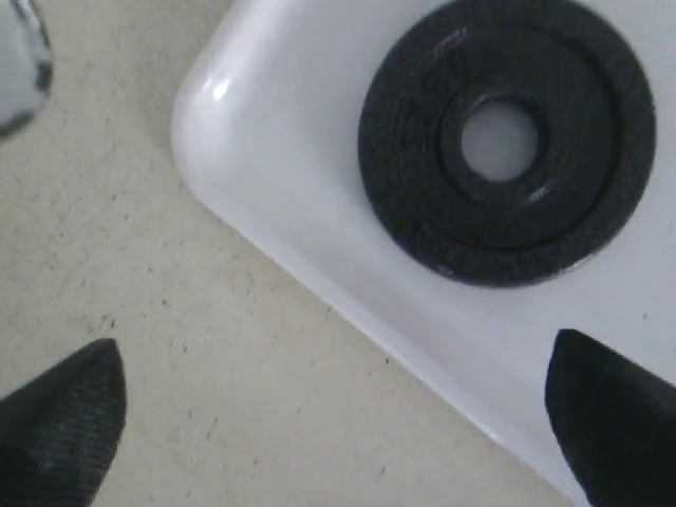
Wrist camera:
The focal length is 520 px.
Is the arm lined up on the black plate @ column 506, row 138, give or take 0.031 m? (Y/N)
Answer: N
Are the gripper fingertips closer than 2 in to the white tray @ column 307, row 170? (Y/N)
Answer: N
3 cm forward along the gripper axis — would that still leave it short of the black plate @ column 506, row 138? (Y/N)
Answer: Y
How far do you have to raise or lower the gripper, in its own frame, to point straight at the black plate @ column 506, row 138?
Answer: up by 0.040 m
